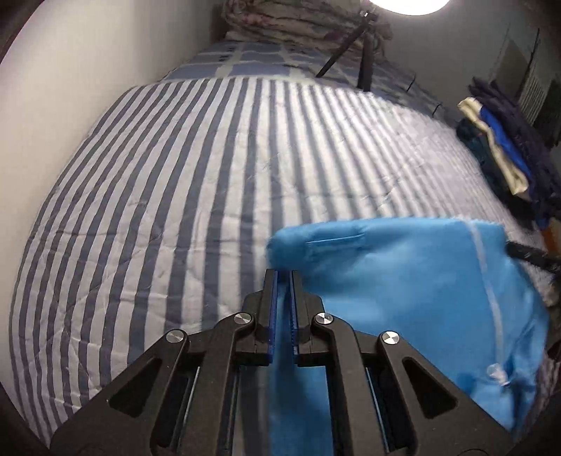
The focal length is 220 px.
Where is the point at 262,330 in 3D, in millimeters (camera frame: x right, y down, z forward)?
(-7, 39, 71)

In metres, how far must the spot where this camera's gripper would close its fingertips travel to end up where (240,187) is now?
0.077

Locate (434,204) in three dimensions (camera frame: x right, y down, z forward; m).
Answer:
(0.174, -0.021, 0.200)

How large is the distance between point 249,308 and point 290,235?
4.7cm

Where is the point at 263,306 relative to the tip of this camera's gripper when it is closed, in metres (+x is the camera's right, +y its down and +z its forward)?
(-0.007, -0.001, -0.046)

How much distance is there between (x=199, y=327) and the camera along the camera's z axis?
0.338 ft

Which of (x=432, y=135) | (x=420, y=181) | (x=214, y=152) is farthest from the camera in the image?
(x=432, y=135)

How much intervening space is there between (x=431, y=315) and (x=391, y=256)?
0.168 ft

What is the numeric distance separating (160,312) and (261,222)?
0.294ft

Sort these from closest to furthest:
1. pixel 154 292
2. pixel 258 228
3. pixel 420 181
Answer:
pixel 154 292, pixel 258 228, pixel 420 181

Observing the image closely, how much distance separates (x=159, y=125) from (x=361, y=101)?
0.326 metres

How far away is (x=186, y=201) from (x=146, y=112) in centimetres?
18.0

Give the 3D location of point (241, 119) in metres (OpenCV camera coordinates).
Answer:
(-0.045, -0.116, 0.219)

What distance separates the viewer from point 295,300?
0.091 meters

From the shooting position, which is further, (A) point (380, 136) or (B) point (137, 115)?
(A) point (380, 136)

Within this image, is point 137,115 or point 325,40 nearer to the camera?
point 137,115

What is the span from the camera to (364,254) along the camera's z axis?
12.3 centimetres

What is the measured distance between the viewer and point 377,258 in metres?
0.122

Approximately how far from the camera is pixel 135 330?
9.2 cm

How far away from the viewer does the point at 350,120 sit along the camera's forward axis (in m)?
0.265

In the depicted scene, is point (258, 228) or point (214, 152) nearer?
point (258, 228)

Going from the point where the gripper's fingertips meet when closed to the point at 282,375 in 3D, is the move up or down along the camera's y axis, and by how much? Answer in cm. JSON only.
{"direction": "down", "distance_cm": 4.4}

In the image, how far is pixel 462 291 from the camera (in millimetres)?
111

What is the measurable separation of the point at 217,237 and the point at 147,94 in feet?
0.945

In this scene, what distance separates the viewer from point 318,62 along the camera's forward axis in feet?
1.653

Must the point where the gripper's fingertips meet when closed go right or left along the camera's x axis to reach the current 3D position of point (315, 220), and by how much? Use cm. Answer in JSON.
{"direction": "right", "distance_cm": 2.4}

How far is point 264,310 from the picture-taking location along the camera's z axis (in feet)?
0.269
